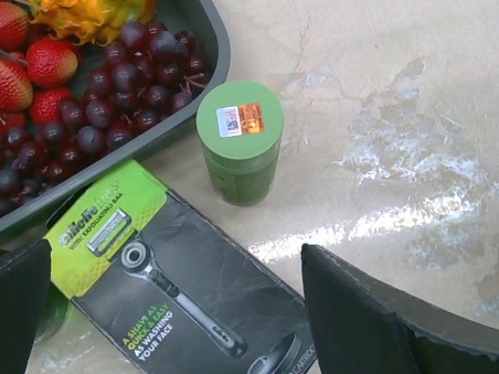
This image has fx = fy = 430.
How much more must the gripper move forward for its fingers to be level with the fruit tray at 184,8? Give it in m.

Approx. 0.268 m

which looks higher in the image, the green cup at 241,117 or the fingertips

The green cup at 241,117

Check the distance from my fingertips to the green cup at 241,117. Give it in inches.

Approx. 4.6 in

